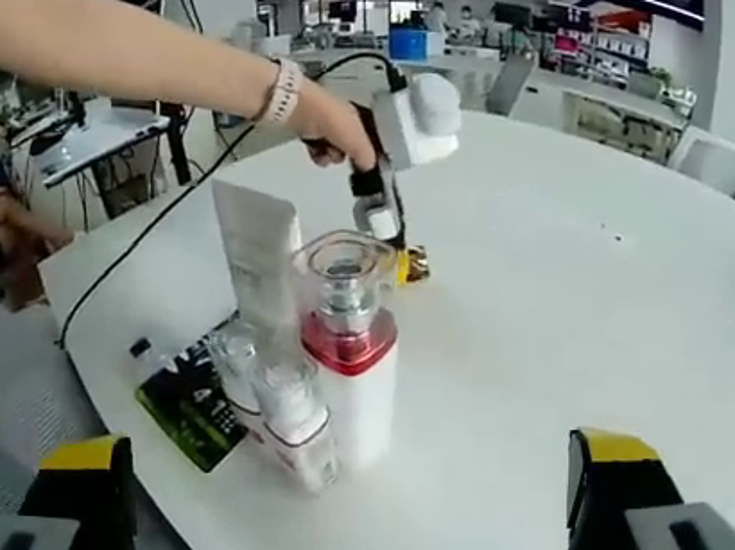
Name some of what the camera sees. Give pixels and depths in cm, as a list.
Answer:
- pump bottle (348, 344): 16.2 cm

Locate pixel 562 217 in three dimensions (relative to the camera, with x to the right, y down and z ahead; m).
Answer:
(0.294, -0.085, 0.513)

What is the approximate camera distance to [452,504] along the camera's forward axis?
21.0 cm

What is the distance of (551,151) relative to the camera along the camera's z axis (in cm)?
77.7

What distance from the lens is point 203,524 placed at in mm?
194

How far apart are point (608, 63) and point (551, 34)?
0.872m

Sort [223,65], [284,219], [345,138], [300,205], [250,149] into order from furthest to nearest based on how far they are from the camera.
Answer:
[250,149], [300,205], [345,138], [223,65], [284,219]

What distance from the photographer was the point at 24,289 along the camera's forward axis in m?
1.108

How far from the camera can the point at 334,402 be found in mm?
175

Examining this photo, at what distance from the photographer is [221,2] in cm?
307.7

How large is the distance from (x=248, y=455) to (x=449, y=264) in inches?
11.52

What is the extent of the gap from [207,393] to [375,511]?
0.164 m

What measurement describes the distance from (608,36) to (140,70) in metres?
5.254

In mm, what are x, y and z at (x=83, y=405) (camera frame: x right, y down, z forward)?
(-265, 125, 265)

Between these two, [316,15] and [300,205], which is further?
[316,15]

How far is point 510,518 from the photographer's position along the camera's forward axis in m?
0.197

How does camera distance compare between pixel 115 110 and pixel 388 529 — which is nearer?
pixel 388 529

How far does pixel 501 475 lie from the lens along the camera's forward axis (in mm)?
224
